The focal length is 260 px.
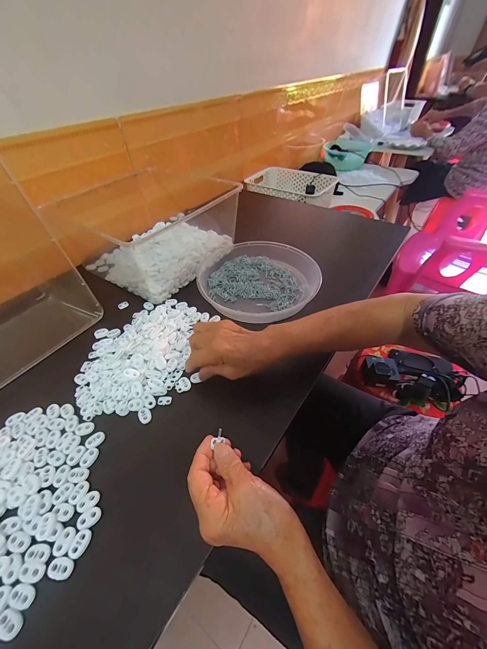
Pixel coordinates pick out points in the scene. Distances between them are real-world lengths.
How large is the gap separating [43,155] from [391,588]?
0.821 metres

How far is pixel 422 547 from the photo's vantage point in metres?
0.228

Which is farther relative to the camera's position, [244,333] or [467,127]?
[467,127]

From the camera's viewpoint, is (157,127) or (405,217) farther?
(405,217)

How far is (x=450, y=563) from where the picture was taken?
0.210 m

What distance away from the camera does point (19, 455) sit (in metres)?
0.306

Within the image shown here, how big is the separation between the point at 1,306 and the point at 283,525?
59.3 cm

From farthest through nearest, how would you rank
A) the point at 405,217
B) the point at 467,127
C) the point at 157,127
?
1. the point at 405,217
2. the point at 467,127
3. the point at 157,127

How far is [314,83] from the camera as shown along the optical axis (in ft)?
3.830

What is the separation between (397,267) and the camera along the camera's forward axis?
1.133 meters

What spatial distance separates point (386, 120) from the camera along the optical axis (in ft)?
5.553

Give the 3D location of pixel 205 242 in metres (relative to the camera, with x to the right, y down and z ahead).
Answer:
(-0.084, -0.181, 0.568)

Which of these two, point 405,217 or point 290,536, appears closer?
point 290,536

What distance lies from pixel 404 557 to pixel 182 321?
398mm

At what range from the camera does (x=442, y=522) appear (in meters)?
0.230

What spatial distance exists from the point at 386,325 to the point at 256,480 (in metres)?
0.251

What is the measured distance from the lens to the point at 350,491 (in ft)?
1.142

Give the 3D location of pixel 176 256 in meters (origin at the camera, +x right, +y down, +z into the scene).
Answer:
(-0.135, -0.138, 0.520)

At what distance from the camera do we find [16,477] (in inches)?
11.33

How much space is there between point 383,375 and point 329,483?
0.315 m

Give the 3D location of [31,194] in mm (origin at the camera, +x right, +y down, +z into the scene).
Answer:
(-411, -251, 498)

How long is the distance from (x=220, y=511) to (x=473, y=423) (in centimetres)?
25.8

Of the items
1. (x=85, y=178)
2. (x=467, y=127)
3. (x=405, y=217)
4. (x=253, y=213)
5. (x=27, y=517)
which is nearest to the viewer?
(x=27, y=517)
